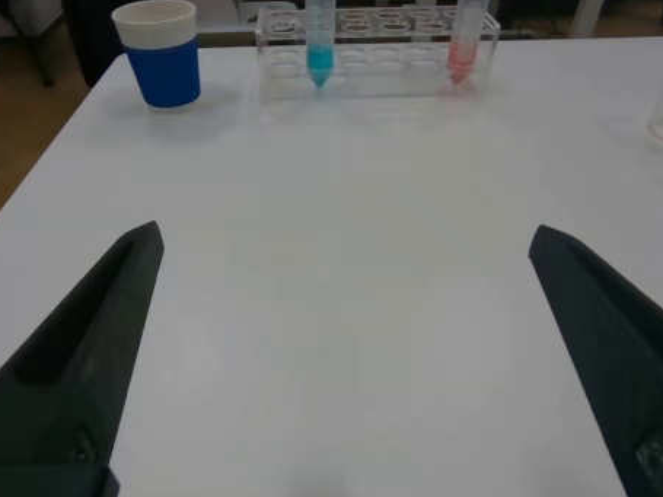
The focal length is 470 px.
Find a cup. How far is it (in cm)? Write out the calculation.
Pixel: (158, 26)
Opposite edges: (127, 55), (197, 52)
Size in pixels = √((197 − 127)² + (55 − 52)²) = 70 px
Real size ≈ 6.5 cm
Distance = focal length × real size / size in pixels = 470 × 6.5 / 70 = 43.6 cm
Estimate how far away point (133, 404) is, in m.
0.248
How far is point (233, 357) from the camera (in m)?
0.267
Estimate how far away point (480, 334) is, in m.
0.276
